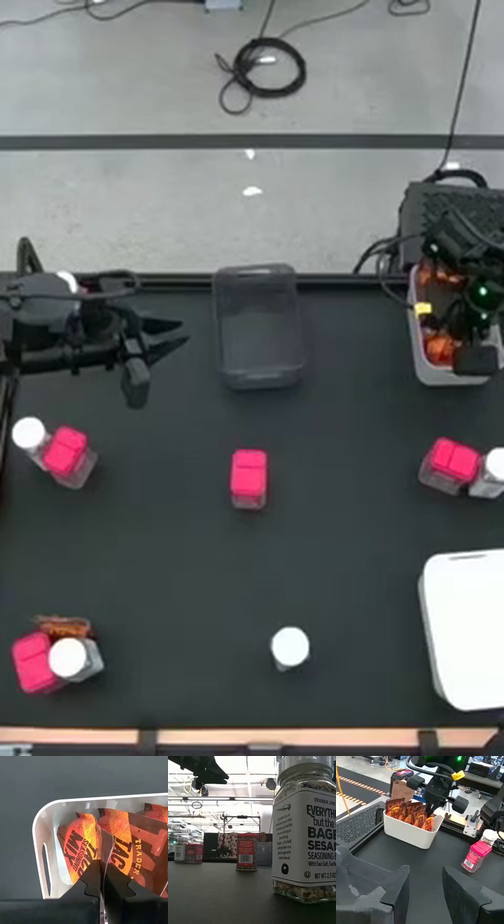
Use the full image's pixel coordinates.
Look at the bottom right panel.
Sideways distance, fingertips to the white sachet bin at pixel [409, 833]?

Left 1.5 cm.

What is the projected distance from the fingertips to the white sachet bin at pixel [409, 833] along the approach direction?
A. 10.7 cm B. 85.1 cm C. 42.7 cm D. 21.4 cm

C

